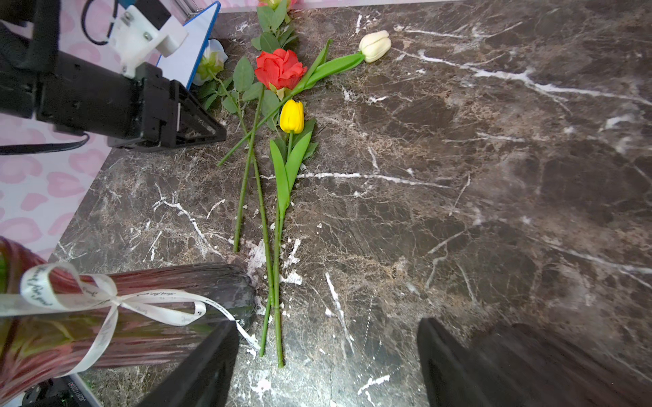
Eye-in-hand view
1. aim check on the small yellow tulip at (290,122), tolerance 1 inch
No
